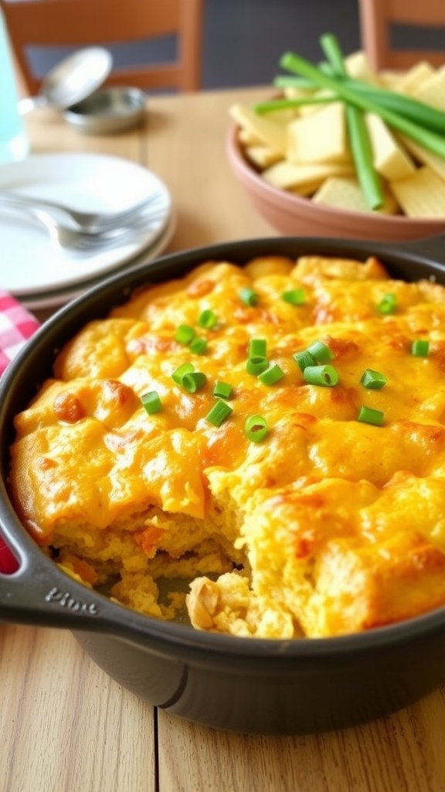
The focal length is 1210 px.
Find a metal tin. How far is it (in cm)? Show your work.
Location: (107, 110)
Edge pixels: (66, 120), (145, 102)
Size in the image = √((145 - 66)² + (120 - 102)²) = 81 px
Actual size ≈ 7.8 cm
Depth = focal length · actual size / size in the image = 1210 · 7.8 / 81 = 116.5 cm
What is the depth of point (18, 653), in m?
0.717
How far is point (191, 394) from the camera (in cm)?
73.5
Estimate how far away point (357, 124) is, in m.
0.961
